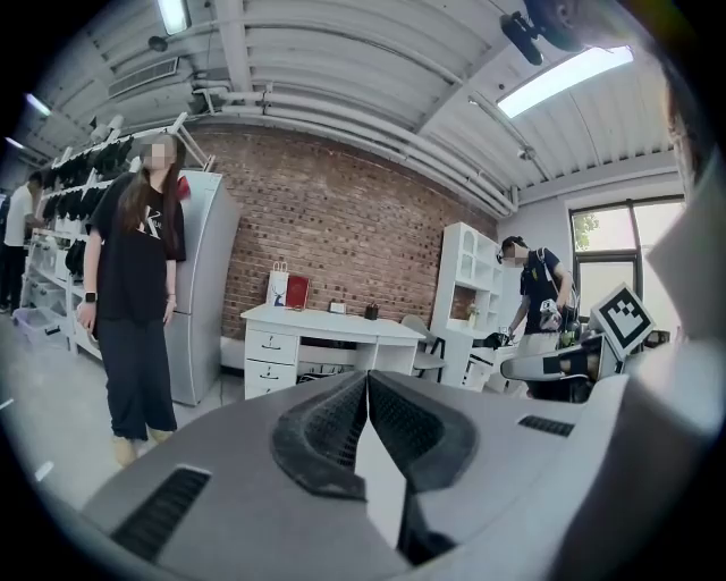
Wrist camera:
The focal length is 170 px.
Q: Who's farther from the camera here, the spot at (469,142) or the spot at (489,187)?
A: spot at (489,187)
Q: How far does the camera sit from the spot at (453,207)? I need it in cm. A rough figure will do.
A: 198
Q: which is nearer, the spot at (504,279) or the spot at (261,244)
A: spot at (261,244)
